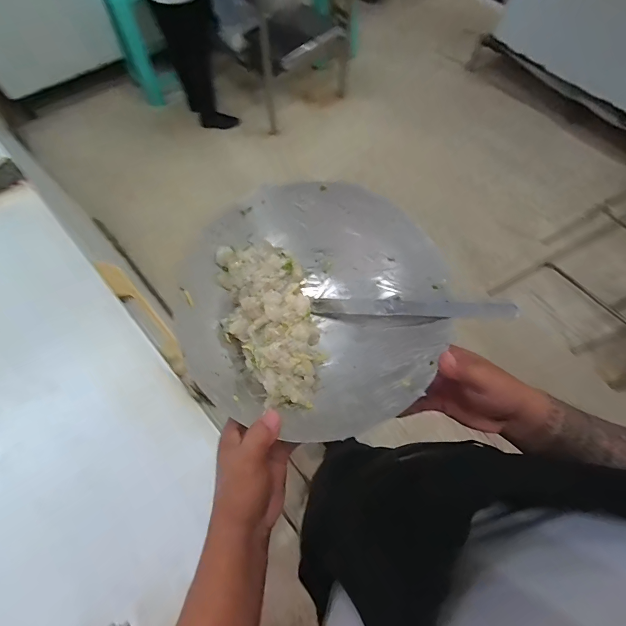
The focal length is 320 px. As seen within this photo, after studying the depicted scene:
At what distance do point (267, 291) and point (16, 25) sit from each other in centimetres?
233.9

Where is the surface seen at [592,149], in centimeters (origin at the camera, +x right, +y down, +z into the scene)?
(180.0, -105.6, 207.6)

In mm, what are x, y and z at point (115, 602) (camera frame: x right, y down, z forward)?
(-231, 339, 377)

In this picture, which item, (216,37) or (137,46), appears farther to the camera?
(137,46)

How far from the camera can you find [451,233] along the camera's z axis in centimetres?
185.4

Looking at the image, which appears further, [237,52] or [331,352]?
[237,52]

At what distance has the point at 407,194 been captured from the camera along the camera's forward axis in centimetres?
188.3

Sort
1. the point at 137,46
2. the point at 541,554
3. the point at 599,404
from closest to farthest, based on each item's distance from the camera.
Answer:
the point at 541,554, the point at 599,404, the point at 137,46

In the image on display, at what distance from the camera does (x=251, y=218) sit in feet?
1.324

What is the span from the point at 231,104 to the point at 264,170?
0.449 m

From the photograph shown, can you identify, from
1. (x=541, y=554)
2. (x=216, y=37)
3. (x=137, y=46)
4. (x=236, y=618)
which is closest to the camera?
(x=541, y=554)

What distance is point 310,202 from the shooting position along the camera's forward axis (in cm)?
40.4

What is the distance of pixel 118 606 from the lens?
37.6 cm

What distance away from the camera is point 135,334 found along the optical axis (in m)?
0.530

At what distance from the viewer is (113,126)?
6.584 ft

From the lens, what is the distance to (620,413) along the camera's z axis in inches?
57.28

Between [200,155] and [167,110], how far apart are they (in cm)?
30.6

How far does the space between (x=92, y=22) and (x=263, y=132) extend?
1017 mm

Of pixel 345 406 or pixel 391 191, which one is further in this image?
pixel 391 191

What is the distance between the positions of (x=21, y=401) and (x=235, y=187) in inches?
71.68

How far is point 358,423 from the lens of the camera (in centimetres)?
31.2

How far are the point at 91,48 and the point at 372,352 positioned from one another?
2.463 metres

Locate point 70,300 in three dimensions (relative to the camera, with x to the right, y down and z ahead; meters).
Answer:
(-0.417, -0.022, 0.554)
